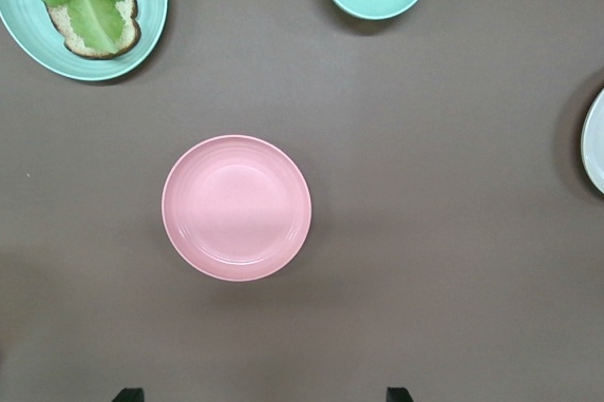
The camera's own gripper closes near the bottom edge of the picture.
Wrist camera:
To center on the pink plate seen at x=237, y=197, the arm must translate left.
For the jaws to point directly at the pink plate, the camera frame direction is up.
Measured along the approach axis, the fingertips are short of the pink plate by 16.1 in.
